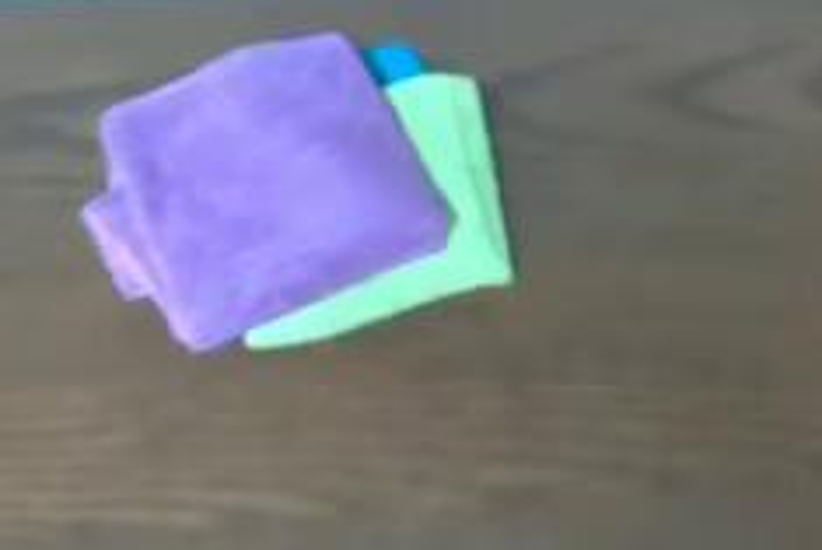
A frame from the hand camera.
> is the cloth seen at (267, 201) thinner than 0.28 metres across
yes
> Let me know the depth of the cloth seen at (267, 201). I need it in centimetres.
57.1 centimetres
